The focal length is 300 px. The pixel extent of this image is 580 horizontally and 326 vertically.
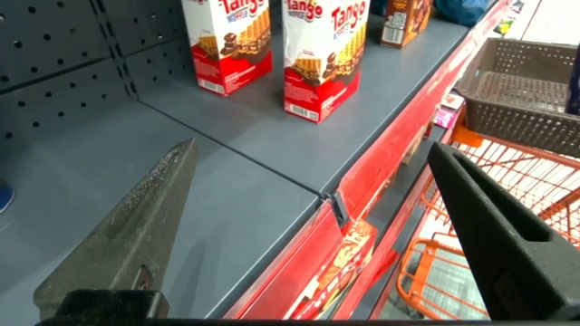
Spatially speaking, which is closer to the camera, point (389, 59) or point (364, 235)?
point (389, 59)

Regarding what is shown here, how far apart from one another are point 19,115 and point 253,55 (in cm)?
25.5

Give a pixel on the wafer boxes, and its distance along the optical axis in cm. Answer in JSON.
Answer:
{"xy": [323, 54], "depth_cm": 28.1}

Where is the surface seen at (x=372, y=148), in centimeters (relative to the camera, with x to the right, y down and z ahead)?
(8.4, -1.8, 30.4)

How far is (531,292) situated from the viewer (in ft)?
0.233

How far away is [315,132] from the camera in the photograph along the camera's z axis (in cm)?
32.0

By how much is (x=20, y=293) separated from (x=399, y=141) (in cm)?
35.0

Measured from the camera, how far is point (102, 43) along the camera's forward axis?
322mm

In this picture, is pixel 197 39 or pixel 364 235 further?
pixel 364 235

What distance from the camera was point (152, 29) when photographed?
0.358m

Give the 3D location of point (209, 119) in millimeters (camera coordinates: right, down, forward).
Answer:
(-90, -52, 333)

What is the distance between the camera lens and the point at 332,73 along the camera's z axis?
0.307 metres

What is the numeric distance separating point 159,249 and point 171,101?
12.29 inches

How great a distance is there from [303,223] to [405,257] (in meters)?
0.919

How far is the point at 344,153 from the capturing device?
0.979ft

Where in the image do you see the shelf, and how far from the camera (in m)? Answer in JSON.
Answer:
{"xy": [227, 172], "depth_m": 0.272}

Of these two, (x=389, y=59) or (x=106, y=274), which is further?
(x=389, y=59)

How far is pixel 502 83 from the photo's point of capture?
2.007ft

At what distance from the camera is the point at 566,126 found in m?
0.432
